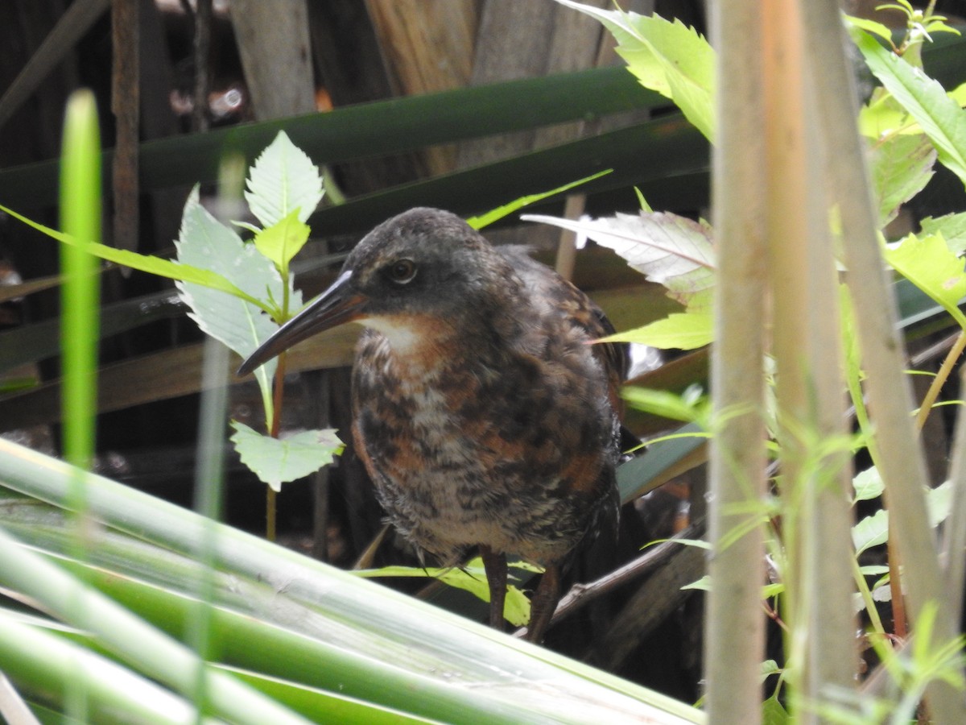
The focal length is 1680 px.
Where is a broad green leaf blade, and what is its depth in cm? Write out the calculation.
Position in the image: (241, 274)
Edges: (190, 194), (270, 416)
Apparent span = √((270 − 190)² + (416 − 194)²) = 236 px
Physical span ≈ 6.0 cm
Depth = focal length × physical span ÷ apparent span = 1680 × 6.0 ÷ 236 = 42.7 cm
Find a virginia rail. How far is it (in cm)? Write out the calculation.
Position in the image: (476, 397)
Edges: (386, 223), (557, 598)
Apparent span = √((557 − 386)² + (598 − 223)²) = 412 px
Physical span ≈ 12.2 cm
Depth = focal length × physical span ÷ apparent span = 1680 × 12.2 ÷ 412 = 49.7 cm
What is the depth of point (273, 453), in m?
0.401
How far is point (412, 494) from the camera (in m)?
0.507
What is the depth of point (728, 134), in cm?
25.1
